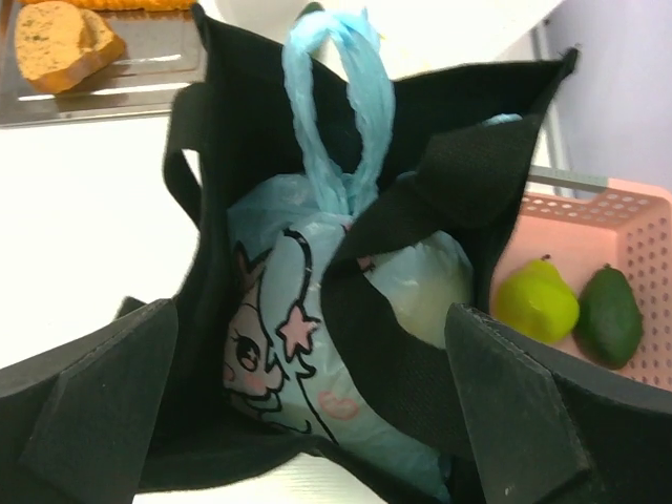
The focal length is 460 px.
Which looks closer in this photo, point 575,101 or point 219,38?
point 219,38

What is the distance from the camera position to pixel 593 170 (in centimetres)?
56.0

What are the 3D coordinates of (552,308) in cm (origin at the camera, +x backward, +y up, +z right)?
(-42.4, -5.2, 19.9)

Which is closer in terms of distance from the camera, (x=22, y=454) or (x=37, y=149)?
(x=22, y=454)

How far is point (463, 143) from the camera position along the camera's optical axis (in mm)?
170

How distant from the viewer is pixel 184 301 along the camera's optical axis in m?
0.20

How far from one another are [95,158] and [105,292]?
0.17 m

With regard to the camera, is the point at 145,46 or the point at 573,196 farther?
the point at 145,46

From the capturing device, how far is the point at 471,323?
123mm

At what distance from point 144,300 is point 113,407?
43.3cm

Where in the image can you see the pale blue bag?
(297, 347)

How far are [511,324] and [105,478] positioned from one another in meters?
0.41

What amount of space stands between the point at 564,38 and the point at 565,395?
26.61 inches

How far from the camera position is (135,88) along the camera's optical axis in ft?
1.88

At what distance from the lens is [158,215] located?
0.53 metres

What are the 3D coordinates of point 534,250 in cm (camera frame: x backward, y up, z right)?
(-50.8, 0.2, 21.8)

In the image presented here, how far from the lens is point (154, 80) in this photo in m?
0.58

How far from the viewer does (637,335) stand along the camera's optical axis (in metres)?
0.43
